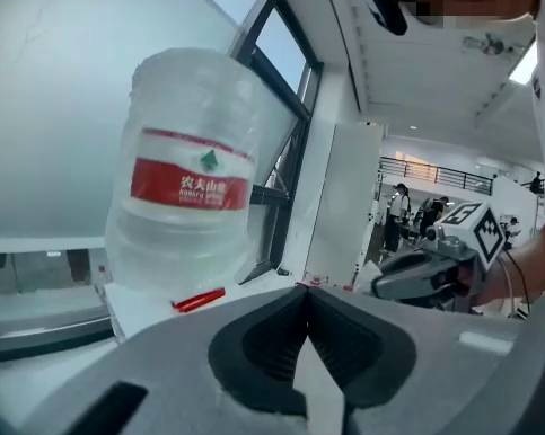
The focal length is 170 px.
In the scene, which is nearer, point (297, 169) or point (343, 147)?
point (343, 147)

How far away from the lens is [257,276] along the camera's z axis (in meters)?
1.478

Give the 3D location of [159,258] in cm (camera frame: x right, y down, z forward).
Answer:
(-17.8, 6.5, 25.1)

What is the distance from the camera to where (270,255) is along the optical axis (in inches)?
67.54

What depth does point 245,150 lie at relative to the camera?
0.943 feet

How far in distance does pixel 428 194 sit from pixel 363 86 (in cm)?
593.1

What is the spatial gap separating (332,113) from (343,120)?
0.831 feet

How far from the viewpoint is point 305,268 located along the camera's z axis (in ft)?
4.892

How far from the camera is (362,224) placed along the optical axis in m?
1.248

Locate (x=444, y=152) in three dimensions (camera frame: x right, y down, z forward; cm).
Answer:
(645.5, -244.3, 420.9)

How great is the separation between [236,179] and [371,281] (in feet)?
0.833

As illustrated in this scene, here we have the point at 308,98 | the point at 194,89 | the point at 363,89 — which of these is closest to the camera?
the point at 194,89

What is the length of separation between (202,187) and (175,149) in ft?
0.217

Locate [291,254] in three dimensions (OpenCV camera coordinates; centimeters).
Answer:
(17.3, 34.3, 156.9)

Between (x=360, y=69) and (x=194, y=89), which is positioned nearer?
(x=194, y=89)

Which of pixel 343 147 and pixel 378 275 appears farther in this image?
pixel 343 147

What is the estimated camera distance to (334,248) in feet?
4.494

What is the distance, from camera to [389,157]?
17.642ft

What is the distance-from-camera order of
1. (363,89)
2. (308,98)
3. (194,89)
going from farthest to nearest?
(363,89) → (308,98) → (194,89)

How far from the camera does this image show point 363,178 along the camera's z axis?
1.232 m

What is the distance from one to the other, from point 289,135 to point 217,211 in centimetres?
147.0

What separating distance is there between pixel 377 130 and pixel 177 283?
5.252 feet

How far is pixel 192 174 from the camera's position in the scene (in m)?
0.235
